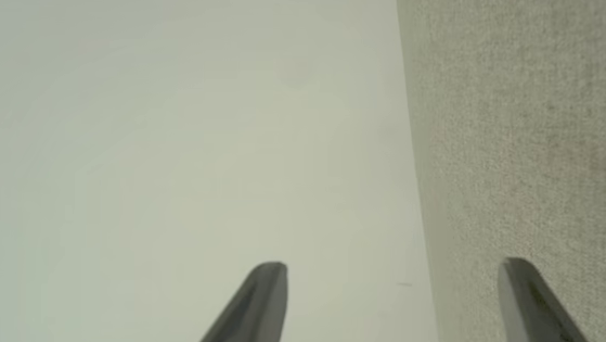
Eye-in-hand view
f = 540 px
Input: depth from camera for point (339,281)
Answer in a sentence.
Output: It's about 61.7 centimetres away.
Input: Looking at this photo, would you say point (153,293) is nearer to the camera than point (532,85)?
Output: No.
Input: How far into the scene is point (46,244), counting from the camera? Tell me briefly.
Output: Approximately 60.0 centimetres.
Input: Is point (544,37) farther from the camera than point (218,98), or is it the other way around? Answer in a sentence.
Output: Point (218,98) sits farther back.
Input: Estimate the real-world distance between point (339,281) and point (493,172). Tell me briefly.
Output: Somewhere around 38.8 centimetres.
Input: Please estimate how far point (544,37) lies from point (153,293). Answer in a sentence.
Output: The distance is about 52.9 centimetres.
